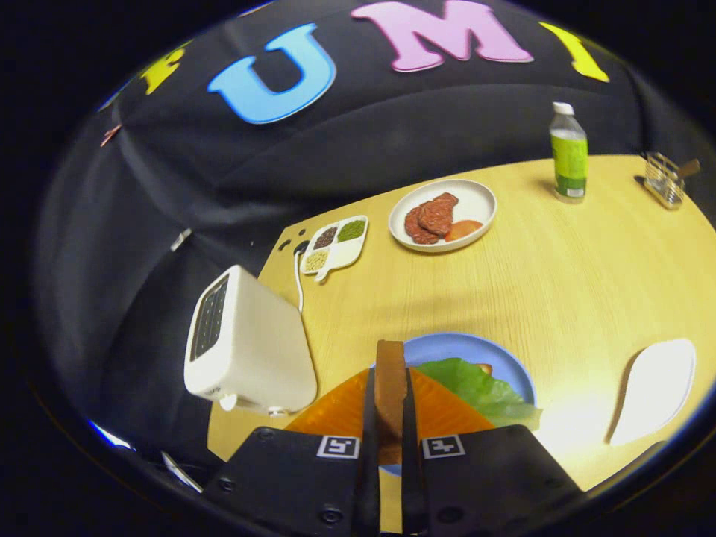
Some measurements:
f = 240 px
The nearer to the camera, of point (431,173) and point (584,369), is point (584,369).
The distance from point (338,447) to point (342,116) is 0.629 m.
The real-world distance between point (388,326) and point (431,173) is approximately 0.458 m.
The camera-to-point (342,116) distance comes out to 0.470 m.
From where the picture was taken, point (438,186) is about 0.471 m away.
